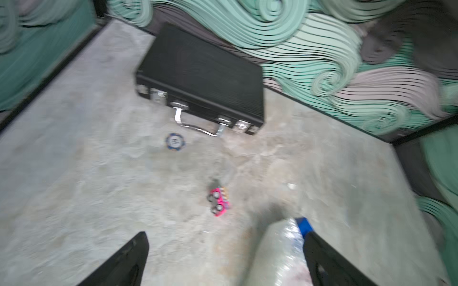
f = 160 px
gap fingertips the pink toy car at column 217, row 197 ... 0.218 m
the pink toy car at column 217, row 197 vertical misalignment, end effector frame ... down by 0.136 m
